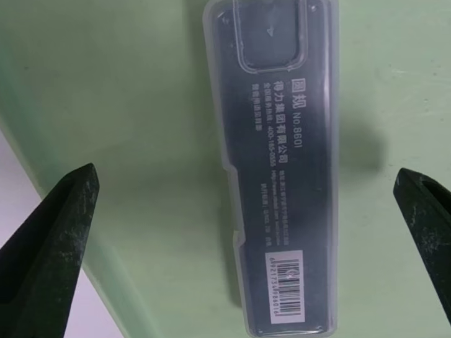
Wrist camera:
Estimate how far from the lens the barcode label is.
Answer:
0.142 m
Does the barcode label stretch wider than 0.03 m?
Answer:
no
